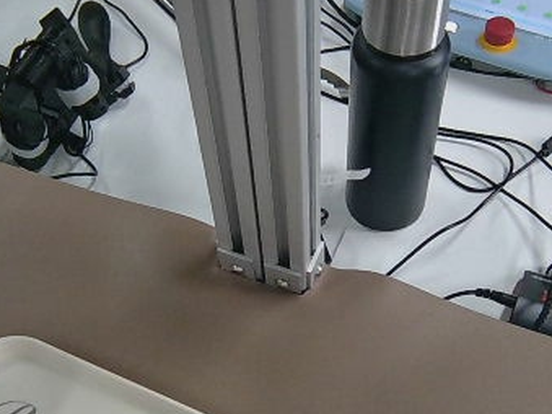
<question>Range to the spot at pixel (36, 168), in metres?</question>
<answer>It's 0.71 metres away.</answer>
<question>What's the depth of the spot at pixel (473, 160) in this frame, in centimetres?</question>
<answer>That's 70 centimetres.</answer>
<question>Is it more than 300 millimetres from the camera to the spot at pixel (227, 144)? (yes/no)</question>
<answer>yes</answer>
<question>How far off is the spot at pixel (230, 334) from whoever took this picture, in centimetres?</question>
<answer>Around 48 centimetres.</answer>
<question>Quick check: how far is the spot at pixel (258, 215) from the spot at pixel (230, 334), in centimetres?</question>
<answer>It comes to 9 centimetres.</answer>
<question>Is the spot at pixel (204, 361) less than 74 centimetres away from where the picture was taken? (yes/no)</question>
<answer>yes</answer>
